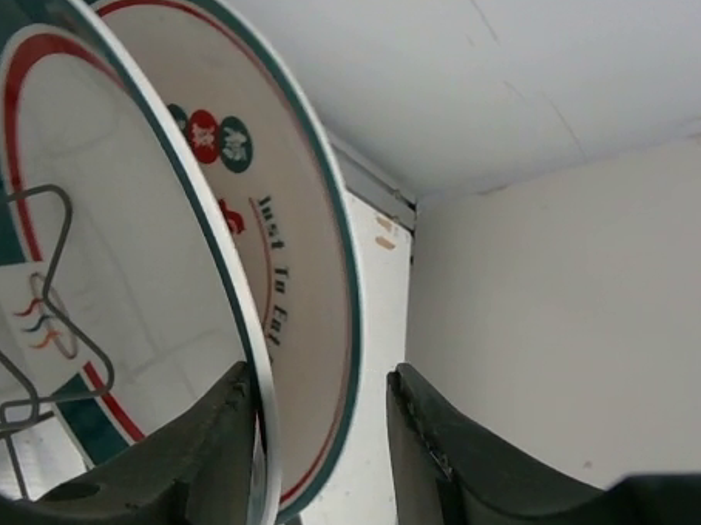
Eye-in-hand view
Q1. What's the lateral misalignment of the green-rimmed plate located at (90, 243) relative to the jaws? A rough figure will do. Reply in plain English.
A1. Just about 8cm left.

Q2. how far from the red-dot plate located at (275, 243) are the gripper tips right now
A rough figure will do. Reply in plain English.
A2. approx 5cm

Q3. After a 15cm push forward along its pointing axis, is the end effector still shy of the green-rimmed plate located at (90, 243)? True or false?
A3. False.

